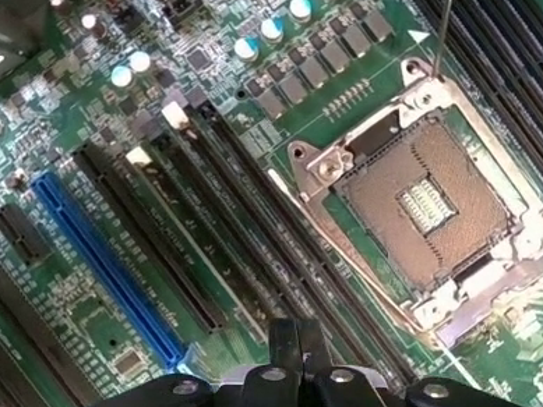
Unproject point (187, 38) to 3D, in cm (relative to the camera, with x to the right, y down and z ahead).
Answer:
(-3.4, -6.6, 21.7)

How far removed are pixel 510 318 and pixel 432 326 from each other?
34 millimetres

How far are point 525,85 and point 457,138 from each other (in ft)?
0.110

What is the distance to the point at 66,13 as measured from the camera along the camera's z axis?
21.3cm

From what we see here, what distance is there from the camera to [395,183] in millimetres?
220

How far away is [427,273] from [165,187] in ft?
0.361

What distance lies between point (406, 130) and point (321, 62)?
43mm

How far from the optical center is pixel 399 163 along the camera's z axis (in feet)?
0.719

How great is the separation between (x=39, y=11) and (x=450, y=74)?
6.58 inches

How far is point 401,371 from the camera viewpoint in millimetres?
222

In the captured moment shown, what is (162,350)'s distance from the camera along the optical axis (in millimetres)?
214

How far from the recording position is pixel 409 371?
0.729 ft

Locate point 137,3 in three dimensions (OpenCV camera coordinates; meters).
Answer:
(-0.054, -0.080, 0.215)

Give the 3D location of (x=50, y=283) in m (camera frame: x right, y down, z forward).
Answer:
(-0.090, 0.033, 0.223)

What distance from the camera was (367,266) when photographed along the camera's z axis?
0.730 feet

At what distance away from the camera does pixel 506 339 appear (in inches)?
8.94

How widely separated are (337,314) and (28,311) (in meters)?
0.125

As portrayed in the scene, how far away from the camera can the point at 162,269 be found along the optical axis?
21.2 cm
